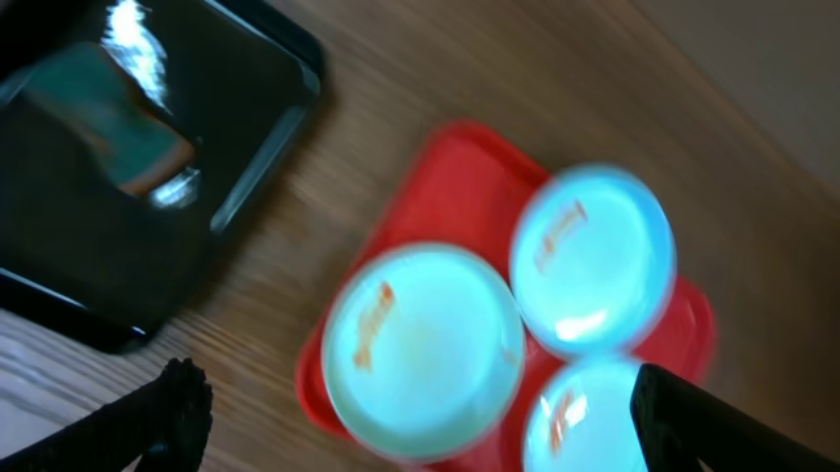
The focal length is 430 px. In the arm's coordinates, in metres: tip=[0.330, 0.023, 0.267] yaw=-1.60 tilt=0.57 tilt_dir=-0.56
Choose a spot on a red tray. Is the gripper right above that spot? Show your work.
Red tray: pixel (474, 181)
Going straight down, the gripper lands at: (316, 284)
Offset right in the picture ≈ 0.144 m
Offset up in the picture ≈ 0.096 m
Picture right, in the arm's axes = (cos(yaw), sin(yaw)) = (cos(-1.60), sin(-1.60)) = (-0.029, -1.000)
Picture up, in the arm's axes = (-sin(yaw), cos(yaw)) = (1.000, -0.029)
Move = offset right × picture right + offset up × picture up = 0.144 × (-0.029, -1.000) + 0.096 × (1.000, -0.029) = (0.092, -0.147) m
Goal = tip + move = (0.330, 0.023) + (0.092, -0.147) = (0.422, -0.124) m
Distance to move = √(0.092² + (-0.147)²) = 0.173 m
Lined up (within 0.02 m)? 0.173 ≥ 0.02, so no
